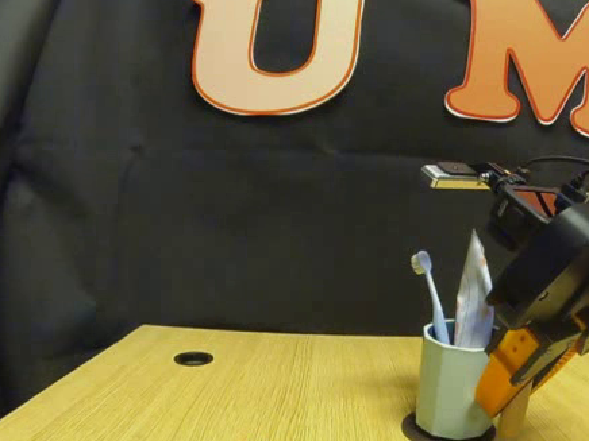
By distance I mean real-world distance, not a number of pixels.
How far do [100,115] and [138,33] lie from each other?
7.54 inches

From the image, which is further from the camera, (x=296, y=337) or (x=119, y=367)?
(x=296, y=337)

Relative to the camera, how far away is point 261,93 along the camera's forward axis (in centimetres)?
68.3

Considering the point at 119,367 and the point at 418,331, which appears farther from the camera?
the point at 418,331

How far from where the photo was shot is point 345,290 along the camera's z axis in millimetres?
704

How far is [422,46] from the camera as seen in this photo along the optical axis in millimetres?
640

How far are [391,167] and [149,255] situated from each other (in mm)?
444

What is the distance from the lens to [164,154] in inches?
28.21

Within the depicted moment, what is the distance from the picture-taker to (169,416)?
41.9 cm

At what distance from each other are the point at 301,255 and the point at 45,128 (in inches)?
19.46

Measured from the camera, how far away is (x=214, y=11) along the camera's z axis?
0.68 m

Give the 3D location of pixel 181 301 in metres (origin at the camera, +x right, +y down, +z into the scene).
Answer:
(-0.204, 0.156, 0.740)

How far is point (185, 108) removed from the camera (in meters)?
0.70

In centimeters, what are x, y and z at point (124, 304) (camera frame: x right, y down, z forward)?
(-31.9, 16.2, 74.5)

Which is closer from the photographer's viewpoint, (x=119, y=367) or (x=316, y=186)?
(x=119, y=367)

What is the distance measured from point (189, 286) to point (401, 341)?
381mm

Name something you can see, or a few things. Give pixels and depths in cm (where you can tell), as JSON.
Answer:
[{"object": "dark round coaster", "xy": [427, 438], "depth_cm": 36.0}, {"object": "toothpaste tube", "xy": [476, 293]}, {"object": "pale cup", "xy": [450, 385], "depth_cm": 34.3}]

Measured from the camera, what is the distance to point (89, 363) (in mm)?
563
